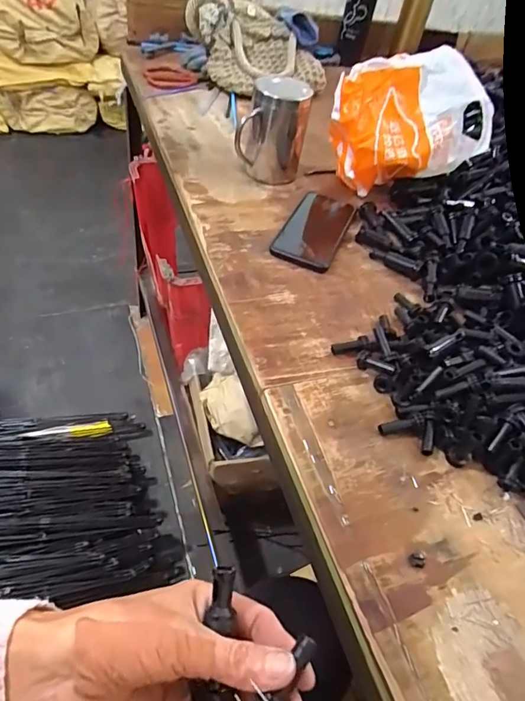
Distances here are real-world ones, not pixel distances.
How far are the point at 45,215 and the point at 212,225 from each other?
1.43 meters

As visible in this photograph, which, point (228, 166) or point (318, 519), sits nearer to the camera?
point (318, 519)

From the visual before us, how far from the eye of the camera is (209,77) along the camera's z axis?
84.5 centimetres

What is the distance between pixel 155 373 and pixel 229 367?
51.0cm

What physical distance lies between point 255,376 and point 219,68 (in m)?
0.66

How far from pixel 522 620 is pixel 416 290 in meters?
0.35

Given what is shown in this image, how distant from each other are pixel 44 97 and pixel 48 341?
3.899 feet

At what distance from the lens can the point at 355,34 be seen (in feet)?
3.31

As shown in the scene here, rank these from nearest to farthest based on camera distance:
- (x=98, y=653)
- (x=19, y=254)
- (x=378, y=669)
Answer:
(x=98, y=653) → (x=378, y=669) → (x=19, y=254)

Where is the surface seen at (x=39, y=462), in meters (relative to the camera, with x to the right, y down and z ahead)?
(-0.490, 0.246, 1.029)

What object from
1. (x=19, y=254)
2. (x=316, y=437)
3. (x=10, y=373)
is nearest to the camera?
(x=316, y=437)

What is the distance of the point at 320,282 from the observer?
1.778ft

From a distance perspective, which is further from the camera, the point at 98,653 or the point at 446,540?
the point at 446,540

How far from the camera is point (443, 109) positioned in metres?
0.59

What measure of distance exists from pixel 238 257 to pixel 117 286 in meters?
1.00

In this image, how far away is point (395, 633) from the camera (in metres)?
0.31

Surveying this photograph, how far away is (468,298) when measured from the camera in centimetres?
52.0

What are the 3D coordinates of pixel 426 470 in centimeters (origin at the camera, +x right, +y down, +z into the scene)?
(13.8, 10.1, 39.5)

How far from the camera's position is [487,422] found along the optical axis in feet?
1.32

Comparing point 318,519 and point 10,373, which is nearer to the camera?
point 318,519

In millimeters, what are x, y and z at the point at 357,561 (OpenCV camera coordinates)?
(68, 151, 337)

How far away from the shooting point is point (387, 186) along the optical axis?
68.9cm

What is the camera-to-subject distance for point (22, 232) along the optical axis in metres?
1.65
